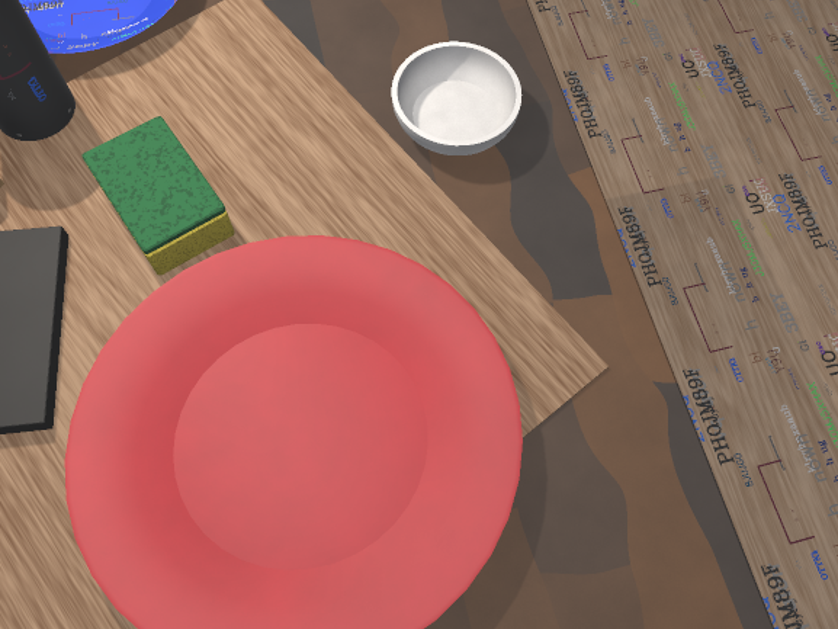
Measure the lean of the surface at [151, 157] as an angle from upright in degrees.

90

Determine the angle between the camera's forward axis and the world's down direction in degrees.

24

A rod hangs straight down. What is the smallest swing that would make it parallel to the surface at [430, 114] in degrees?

90

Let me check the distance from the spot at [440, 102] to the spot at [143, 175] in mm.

210

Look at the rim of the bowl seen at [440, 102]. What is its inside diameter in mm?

82

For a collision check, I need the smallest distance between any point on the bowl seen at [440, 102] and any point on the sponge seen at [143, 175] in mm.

131

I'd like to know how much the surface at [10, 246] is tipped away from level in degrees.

0

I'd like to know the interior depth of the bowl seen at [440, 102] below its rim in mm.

24

